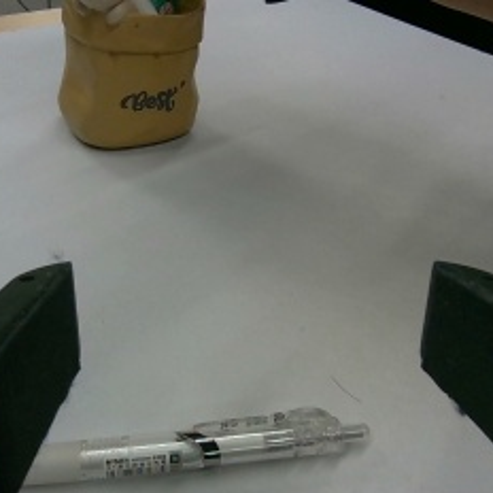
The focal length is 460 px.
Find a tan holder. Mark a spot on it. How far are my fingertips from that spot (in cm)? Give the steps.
Where the fingertips would meet: pixel (253, 286), depth ≈ 11.4 cm
Tan holder: pixel (128, 94), depth ≈ 25.2 cm
Forward = object depth - fingertip depth = 25.2 - 11.4 = 13.8 cm
Right of the fingertips ≈ -5.6 cm
Down from the fingertips ≈ -9.5 cm
Distance = √(forward² + right² + down²) = √(13.8² + (-5.6)² + (-9.5)²) = 17.7 cm
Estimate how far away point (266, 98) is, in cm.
35.4
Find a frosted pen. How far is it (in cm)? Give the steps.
Pixel: (300, 432)
Opposite edges: (193, 425), (198, 467)
Size in the image = √((198 - 193)² + (467 - 425)²) = 42 px
Real size ≈ 1.3 cm
Distance = focal length · real size / size in the image = 460 · 1.3 / 42 = 14.2 cm
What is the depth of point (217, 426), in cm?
15.5
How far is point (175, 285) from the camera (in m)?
0.207
